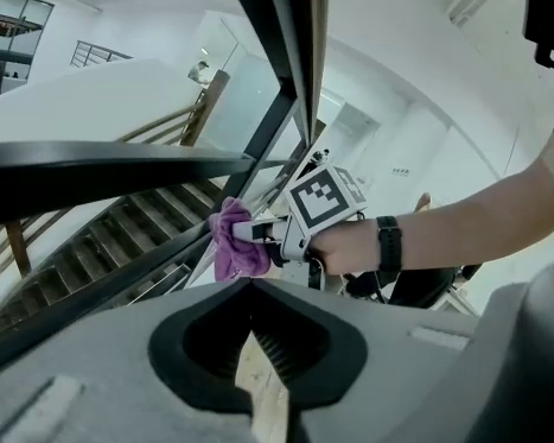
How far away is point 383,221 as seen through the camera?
0.196 m

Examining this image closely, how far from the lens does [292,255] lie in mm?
226

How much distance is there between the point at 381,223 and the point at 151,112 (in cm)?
203.5

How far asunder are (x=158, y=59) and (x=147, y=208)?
1521mm

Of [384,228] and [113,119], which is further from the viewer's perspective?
[113,119]

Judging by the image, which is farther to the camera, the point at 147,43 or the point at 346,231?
the point at 147,43

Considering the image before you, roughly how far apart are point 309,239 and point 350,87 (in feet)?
12.635

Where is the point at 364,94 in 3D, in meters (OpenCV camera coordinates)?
(1.750, -2.286, 2.751)

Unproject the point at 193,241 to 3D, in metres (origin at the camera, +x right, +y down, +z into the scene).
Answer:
(-0.166, 0.045, 0.339)

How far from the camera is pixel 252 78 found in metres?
3.179

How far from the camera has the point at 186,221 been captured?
1785 millimetres

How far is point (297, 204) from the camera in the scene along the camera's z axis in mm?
214

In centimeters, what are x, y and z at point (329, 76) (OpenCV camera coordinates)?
(112.1, -271.8, 276.9)

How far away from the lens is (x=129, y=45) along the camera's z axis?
175.7 cm

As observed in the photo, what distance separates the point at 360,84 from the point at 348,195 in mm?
3785

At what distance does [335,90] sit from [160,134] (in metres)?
3.330

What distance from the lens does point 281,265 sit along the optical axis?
274 mm

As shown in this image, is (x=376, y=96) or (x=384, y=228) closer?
(x=384, y=228)

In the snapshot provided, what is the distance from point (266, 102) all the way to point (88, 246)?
3957mm

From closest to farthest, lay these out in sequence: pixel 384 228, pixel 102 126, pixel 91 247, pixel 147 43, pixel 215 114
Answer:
pixel 384 228 < pixel 102 126 < pixel 91 247 < pixel 147 43 < pixel 215 114

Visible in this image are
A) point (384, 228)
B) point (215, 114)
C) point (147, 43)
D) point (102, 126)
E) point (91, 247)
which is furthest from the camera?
point (215, 114)

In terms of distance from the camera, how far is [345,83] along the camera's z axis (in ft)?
9.055

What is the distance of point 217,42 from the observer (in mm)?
2478
